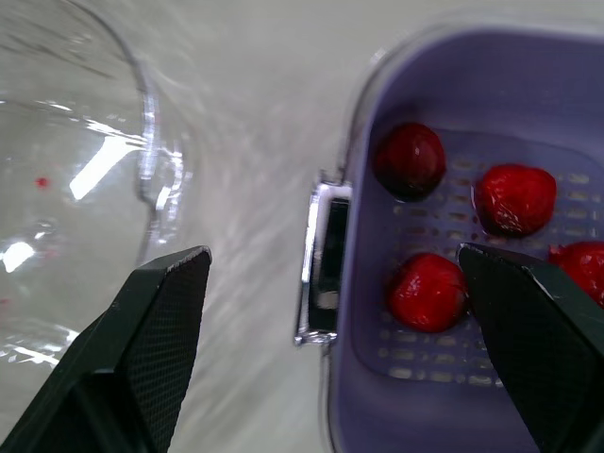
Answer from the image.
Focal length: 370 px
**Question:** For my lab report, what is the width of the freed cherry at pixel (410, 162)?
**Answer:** roughly 29 mm

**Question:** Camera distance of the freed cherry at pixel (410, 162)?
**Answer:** roughly 146 mm

